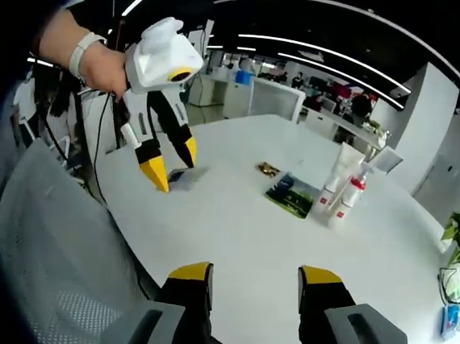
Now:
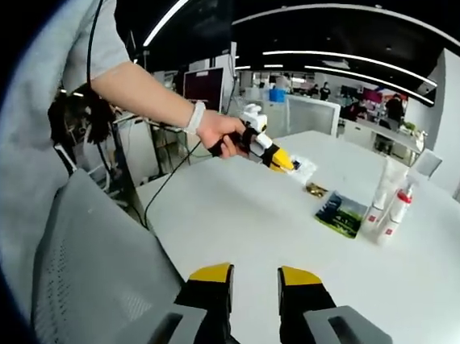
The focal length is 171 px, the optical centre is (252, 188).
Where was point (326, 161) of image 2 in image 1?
[282, 144]
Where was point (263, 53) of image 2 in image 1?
[238, 35]
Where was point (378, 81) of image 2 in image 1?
[351, 78]
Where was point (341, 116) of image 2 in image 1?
[305, 105]
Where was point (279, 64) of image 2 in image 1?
[252, 48]
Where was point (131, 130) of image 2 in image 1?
[92, 102]
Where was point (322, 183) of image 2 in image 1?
[275, 164]
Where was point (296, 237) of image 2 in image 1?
[246, 213]
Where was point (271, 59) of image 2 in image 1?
[245, 41]
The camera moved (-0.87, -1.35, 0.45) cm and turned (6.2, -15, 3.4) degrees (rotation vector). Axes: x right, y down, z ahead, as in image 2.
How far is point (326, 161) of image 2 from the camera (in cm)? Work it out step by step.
In image 1: (282, 144)
Lens distortion: too large to triangulate
Depth ≈ 67.0 cm
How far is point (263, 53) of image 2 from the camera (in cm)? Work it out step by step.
In image 1: (238, 35)
Lens distortion: too large to triangulate
Depth ≈ 408.0 cm
